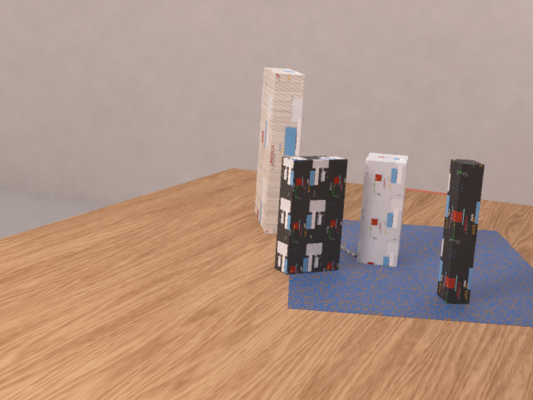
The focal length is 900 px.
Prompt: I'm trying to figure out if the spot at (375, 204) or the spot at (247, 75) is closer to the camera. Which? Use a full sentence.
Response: From the camera's viewpoint, the closer of the spot at (375, 204) and the spot at (247, 75) is the spot at (375, 204).

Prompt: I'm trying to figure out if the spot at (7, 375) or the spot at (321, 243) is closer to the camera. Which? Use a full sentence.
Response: From the camera's viewpoint, the closer of the spot at (7, 375) and the spot at (321, 243) is the spot at (7, 375).

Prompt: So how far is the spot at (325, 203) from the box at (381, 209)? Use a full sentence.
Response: Going straight from the spot at (325, 203) to the box at (381, 209) covers 0.1 meters.

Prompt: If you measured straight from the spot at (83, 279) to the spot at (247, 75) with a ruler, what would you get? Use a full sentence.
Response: The estimated distance from the spot at (247, 75) to the spot at (83, 279) is 4.0 meters.

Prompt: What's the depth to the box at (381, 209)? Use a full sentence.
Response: The range from the camera to the box at (381, 209) is 1.4 meters.

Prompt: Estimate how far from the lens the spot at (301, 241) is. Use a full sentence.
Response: The spot at (301, 241) appears at a camera distance of 1.4 meters.

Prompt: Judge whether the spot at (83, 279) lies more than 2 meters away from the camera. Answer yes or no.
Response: No

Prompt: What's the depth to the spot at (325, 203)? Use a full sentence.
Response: The spot at (325, 203) appears at a camera distance of 1.4 meters.

